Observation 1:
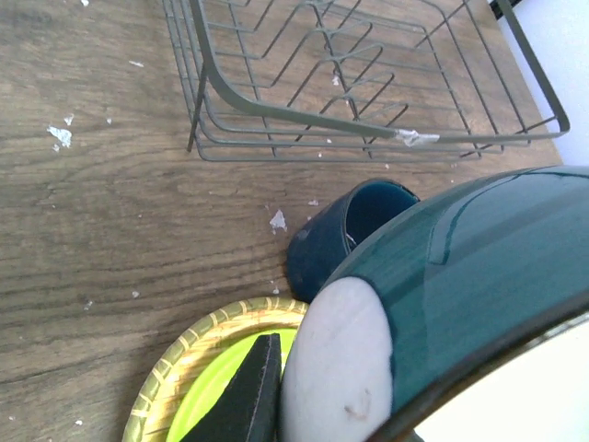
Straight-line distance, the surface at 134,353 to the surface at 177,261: 64 millimetres.
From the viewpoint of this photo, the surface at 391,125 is 426 millimetres away.
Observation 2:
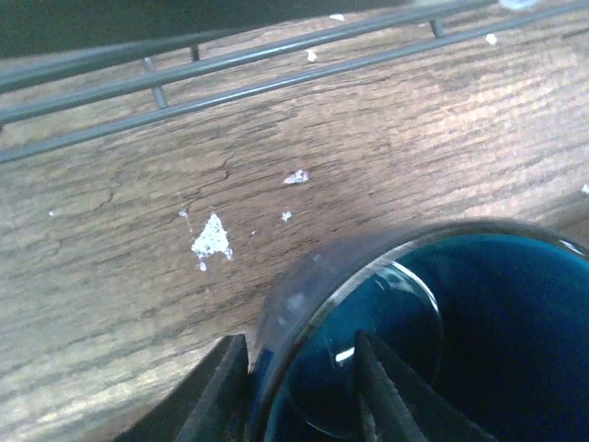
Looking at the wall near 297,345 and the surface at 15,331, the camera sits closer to the wall near 297,345.
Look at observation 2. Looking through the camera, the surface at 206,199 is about 144 millimetres away.
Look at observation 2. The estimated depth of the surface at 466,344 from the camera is 119 millimetres.
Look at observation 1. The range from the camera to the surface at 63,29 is 261 millimetres.
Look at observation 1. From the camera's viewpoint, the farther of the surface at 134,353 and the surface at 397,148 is the surface at 397,148.
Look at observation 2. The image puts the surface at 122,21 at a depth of 142 millimetres.
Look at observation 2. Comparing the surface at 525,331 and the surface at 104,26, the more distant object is the surface at 104,26.
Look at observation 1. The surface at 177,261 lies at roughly 247 millimetres from the camera.
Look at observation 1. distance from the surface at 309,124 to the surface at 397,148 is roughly 236 millimetres
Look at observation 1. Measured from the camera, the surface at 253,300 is 241 millimetres away.
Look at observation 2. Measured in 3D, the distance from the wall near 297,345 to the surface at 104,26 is 149 millimetres.
